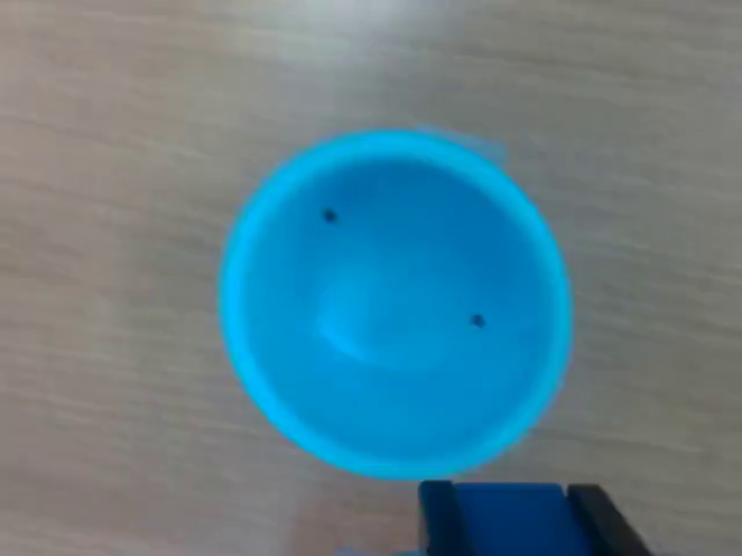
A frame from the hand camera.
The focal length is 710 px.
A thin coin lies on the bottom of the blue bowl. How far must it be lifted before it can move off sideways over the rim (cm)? 7
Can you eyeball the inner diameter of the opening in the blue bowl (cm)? 9
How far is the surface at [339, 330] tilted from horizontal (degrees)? 8
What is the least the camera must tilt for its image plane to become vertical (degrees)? 76
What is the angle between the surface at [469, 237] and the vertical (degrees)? 74
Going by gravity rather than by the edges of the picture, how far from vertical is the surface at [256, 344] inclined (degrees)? 3
